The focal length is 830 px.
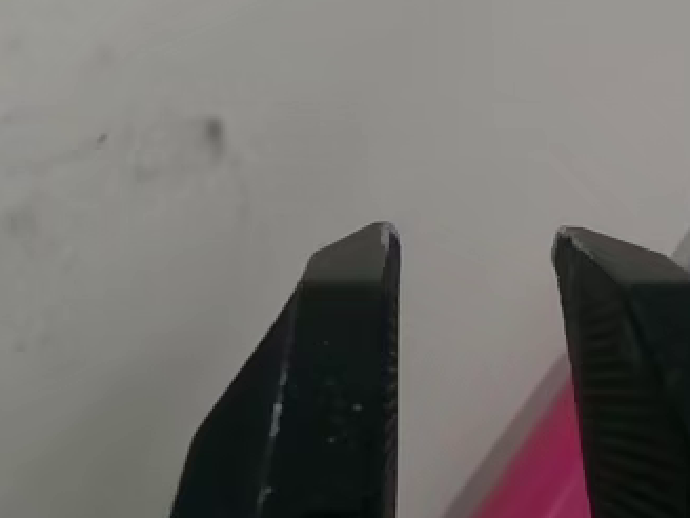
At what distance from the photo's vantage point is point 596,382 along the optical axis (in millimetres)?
82

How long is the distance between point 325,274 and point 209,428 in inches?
0.76

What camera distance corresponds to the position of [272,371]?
0.229 feet

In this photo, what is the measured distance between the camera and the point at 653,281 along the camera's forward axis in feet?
0.25

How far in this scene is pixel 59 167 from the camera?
17.6 cm

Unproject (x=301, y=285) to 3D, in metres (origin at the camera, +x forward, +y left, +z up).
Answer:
(0.078, 0.004, -0.002)

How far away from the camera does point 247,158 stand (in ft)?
0.61

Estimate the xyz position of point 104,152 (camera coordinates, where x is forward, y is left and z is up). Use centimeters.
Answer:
(17.9, 5.1, 2.3)

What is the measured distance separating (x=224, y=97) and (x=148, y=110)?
17 millimetres

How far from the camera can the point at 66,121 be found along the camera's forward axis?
0.18 metres

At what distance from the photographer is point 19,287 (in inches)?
6.56

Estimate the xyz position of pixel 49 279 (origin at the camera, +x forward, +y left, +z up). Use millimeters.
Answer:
(168, 58, -4)

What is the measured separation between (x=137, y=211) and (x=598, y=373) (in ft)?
0.39

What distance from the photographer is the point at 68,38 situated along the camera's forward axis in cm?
18.6

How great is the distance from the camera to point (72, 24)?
18.7 cm
